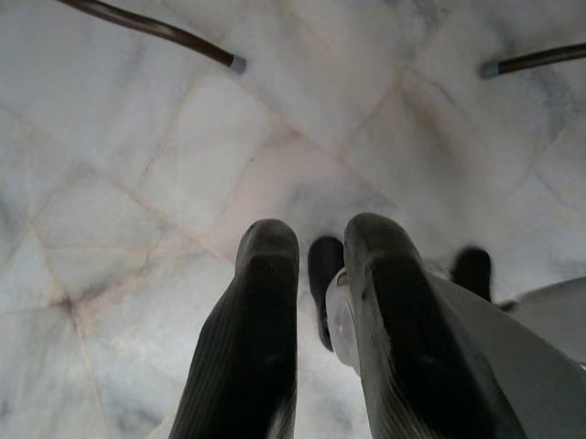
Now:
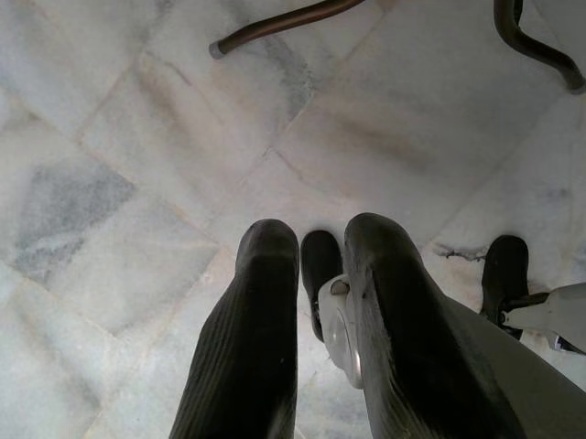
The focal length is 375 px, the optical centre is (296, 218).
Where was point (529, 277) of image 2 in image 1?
hidden
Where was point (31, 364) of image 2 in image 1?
out of view
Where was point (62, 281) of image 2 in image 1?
out of view
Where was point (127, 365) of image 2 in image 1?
out of view
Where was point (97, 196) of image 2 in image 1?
out of view
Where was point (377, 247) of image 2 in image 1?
on the gripper
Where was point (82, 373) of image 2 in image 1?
out of view
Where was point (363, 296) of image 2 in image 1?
on the gripper
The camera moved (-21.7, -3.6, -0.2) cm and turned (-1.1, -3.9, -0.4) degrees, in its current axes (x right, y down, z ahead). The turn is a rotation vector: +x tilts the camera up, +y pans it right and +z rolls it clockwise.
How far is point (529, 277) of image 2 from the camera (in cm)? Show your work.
Same point in image 1: hidden, so can't triangulate
Depth by eye ≈ 64.4 cm
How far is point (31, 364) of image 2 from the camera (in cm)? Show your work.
Same point in image 1: out of view, so can't triangulate
Depth by eye ≈ 66.2 cm
